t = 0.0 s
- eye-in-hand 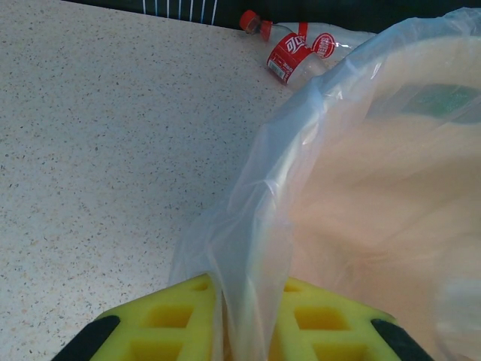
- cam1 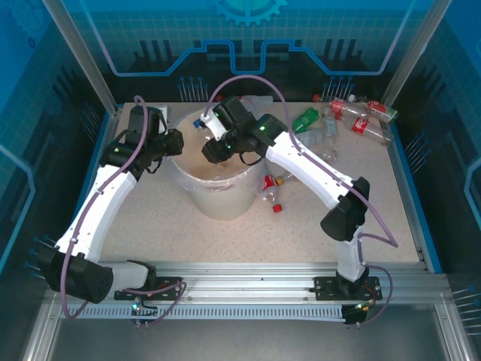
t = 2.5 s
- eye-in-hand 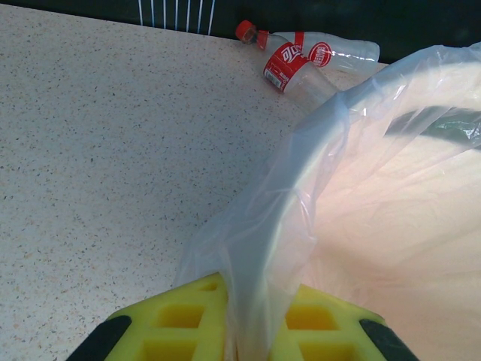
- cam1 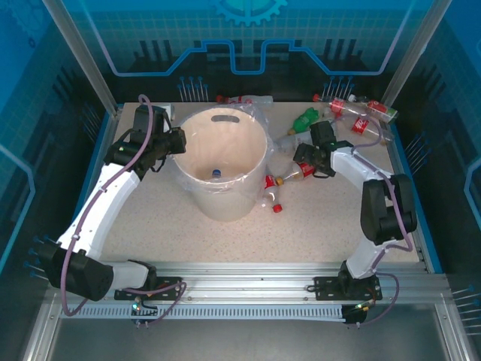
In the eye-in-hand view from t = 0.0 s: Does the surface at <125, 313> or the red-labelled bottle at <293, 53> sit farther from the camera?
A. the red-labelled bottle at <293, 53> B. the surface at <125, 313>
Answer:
A.
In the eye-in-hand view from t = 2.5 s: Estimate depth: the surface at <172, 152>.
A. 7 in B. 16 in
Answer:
B.
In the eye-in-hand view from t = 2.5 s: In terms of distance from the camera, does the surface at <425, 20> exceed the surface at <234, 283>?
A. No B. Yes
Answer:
B.
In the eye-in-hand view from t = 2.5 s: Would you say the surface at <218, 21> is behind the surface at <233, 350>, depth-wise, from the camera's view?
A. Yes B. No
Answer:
A.
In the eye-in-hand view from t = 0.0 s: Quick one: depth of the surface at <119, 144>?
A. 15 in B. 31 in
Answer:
A.
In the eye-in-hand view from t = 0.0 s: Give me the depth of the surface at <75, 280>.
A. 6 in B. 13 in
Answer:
B.
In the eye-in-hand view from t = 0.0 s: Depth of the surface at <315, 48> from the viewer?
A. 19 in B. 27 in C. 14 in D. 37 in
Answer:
A.
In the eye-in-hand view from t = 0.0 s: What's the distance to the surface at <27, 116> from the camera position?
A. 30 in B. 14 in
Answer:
B.
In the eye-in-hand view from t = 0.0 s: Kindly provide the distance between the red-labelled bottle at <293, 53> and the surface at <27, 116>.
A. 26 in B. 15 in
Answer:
B.
